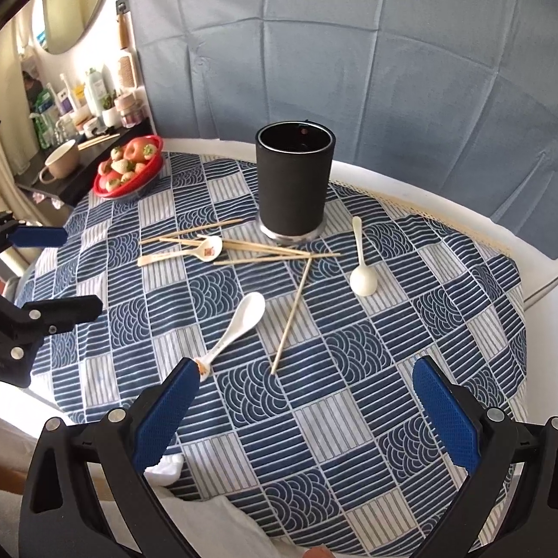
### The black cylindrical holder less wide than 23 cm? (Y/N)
Y

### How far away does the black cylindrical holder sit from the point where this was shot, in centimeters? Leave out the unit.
31.6

